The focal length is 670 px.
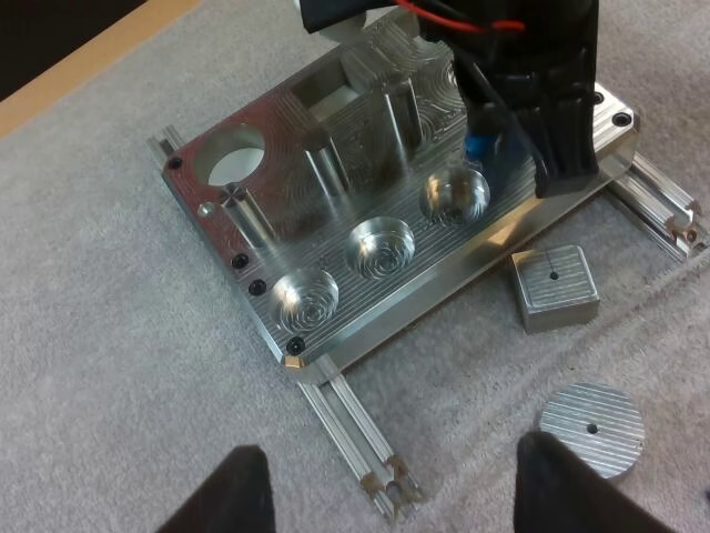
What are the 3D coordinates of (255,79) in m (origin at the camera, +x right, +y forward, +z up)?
(-0.091, 0.547, 0.161)

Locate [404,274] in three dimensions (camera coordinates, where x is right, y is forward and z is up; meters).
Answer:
(0.020, 0.372, 0.002)

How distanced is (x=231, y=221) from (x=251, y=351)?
85mm

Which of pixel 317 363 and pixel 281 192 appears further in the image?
pixel 281 192

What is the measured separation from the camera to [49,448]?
43.2 cm

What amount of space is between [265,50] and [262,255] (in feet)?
0.794

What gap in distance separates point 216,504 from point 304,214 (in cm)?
32.6

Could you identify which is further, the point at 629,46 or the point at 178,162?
the point at 629,46

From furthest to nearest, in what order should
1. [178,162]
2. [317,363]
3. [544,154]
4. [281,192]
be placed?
1. [178,162]
2. [281,192]
3. [317,363]
4. [544,154]

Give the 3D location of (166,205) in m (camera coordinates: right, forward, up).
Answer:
(-0.150, 0.506, 0.054)

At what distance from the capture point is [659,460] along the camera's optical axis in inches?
13.84

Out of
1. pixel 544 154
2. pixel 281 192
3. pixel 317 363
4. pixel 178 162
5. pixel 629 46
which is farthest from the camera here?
pixel 629 46

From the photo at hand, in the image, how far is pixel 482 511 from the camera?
358mm

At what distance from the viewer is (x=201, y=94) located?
0.553m

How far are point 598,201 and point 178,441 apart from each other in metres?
0.301

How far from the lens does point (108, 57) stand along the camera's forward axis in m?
0.604

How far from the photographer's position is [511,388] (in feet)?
1.264

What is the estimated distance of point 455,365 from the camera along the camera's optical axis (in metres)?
0.399

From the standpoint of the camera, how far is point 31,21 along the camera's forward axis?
600mm

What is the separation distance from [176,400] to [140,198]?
171 millimetres

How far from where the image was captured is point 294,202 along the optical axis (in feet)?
1.341

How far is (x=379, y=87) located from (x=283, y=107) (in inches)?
2.56

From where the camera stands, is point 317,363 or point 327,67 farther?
point 327,67
